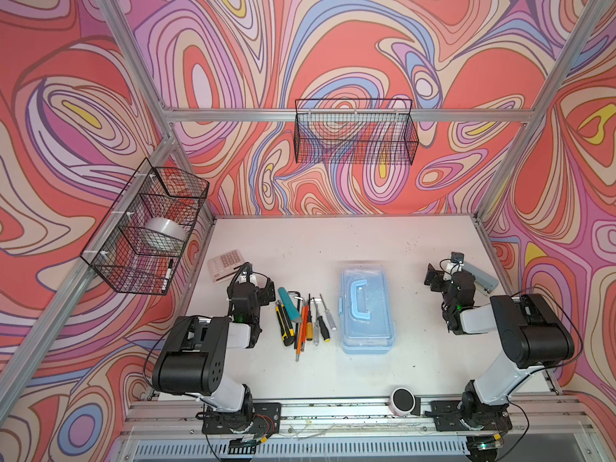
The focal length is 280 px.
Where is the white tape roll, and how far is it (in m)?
(166, 236), 0.713 m
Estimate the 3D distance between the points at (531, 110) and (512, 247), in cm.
47.4
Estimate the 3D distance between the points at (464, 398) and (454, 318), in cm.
18.8
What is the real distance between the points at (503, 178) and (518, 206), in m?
0.14
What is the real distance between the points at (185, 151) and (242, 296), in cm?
64.1
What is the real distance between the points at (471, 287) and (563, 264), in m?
0.32
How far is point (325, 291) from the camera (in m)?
0.99
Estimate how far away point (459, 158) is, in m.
1.07
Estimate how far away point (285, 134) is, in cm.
99.2
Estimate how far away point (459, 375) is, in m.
0.82
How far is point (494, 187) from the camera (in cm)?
114.9
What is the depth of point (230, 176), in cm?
112.1
